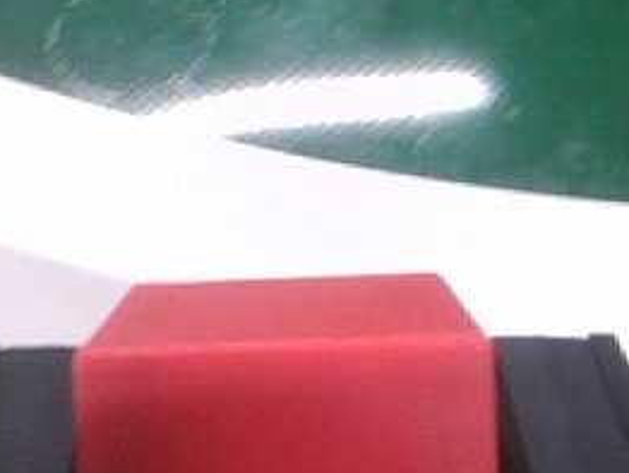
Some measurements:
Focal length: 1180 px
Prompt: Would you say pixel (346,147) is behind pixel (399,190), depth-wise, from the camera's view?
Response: yes

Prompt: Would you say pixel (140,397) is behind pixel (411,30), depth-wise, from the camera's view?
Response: no

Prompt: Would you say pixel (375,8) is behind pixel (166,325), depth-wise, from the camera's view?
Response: yes

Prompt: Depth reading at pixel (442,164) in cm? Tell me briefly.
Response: The distance from the camera to pixel (442,164) is 44.8 cm.

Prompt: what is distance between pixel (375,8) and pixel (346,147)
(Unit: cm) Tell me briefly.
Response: The real-world distance between pixel (375,8) and pixel (346,147) is approximately 7.4 cm.

